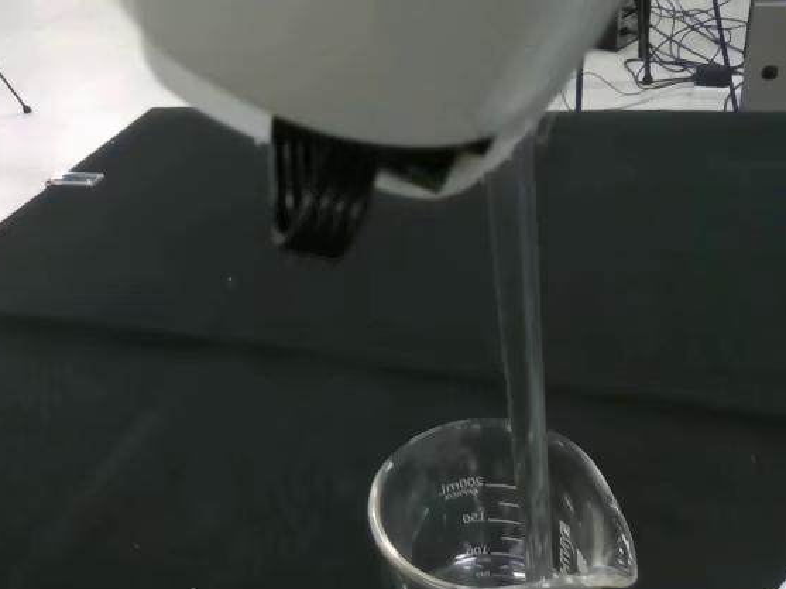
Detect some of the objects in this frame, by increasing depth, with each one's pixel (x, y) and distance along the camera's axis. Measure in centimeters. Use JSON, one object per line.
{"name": "small clear plastic piece", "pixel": [75, 180], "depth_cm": 71.8}
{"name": "black power adapter", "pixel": [710, 75], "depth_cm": 248.4}

